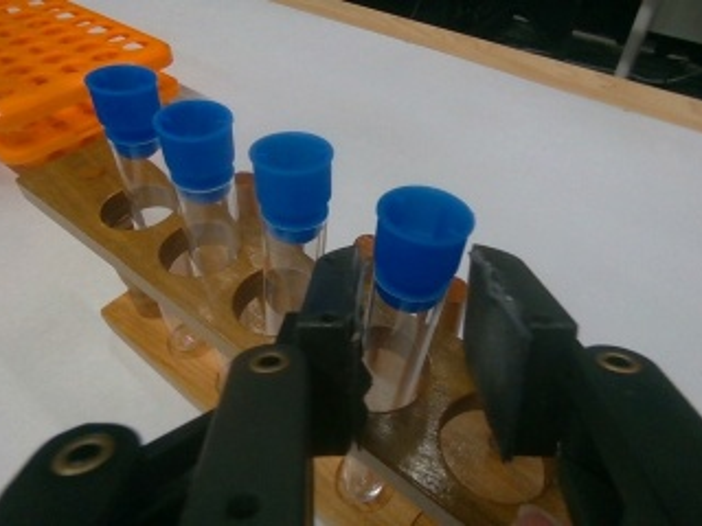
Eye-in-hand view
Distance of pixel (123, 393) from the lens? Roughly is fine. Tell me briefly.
Estimated at 20 cm.

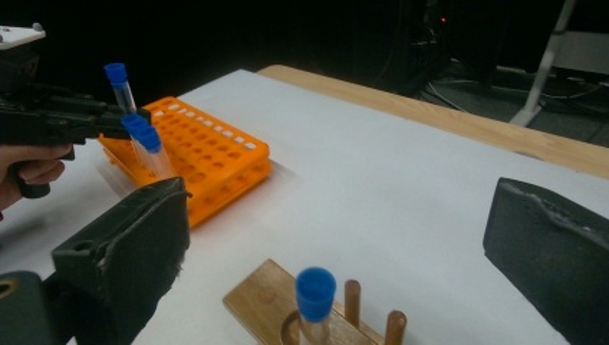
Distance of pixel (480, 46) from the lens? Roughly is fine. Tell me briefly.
Estimated at 158 cm.

